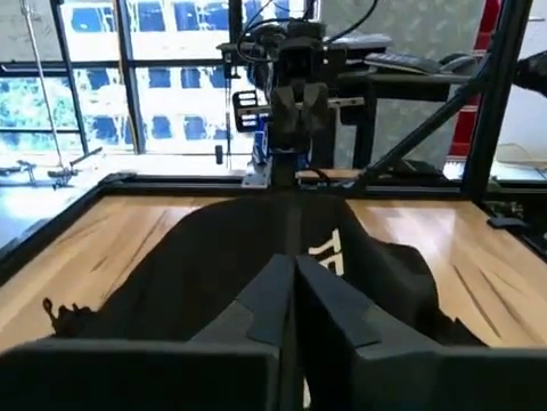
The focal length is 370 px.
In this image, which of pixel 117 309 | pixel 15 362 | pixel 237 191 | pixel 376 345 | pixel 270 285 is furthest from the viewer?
pixel 237 191

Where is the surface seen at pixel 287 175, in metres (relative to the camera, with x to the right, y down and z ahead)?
(0.026, -0.058, 0.719)

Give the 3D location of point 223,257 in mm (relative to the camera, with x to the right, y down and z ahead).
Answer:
(-61, 63, 444)

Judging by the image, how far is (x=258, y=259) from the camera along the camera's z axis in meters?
0.432

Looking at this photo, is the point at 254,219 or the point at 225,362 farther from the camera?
the point at 254,219

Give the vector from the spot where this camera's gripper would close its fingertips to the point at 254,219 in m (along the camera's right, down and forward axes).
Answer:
(-0.029, -0.002, 0.348)

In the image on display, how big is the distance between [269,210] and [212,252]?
8.7cm

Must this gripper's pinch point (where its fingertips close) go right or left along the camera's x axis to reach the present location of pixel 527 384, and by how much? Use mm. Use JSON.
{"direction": "right", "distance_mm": 19}

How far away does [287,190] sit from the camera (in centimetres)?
73.2

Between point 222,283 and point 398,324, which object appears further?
point 222,283

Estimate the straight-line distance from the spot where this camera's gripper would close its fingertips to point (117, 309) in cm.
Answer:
35.8

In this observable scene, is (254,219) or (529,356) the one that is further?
(254,219)

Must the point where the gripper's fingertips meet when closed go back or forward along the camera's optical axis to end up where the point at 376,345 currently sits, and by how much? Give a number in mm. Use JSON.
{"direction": "back", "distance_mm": 52}

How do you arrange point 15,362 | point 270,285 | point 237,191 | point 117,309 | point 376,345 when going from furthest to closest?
point 237,191
point 117,309
point 270,285
point 376,345
point 15,362

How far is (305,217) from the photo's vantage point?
431 mm

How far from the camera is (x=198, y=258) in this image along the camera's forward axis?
44.8 cm

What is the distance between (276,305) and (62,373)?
0.044 meters

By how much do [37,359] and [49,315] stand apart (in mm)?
506

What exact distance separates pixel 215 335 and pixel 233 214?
1.357ft

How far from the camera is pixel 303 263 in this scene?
9.7cm

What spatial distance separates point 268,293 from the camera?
0.255 ft

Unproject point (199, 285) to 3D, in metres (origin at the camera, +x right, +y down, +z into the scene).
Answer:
(-0.086, 0.094, 0.427)

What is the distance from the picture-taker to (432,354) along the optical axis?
3.7 centimetres

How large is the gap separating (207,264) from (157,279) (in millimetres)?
62

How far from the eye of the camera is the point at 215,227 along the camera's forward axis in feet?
1.538

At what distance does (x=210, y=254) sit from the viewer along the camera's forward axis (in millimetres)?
450

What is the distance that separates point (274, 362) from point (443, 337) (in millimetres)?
390
